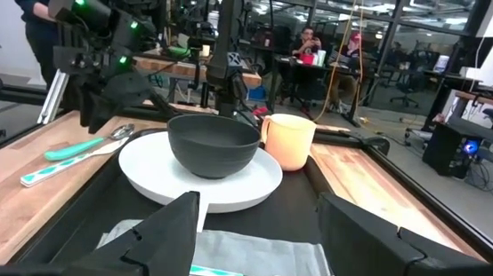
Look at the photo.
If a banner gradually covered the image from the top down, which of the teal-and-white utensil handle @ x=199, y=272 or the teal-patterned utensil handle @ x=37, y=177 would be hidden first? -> the teal-patterned utensil handle
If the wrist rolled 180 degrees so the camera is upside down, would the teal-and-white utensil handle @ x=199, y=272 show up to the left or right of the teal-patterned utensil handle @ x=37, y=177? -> left
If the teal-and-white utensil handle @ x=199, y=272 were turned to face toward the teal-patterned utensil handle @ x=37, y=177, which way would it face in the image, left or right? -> left
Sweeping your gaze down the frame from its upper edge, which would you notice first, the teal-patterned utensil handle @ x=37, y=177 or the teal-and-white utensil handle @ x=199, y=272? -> the teal-patterned utensil handle
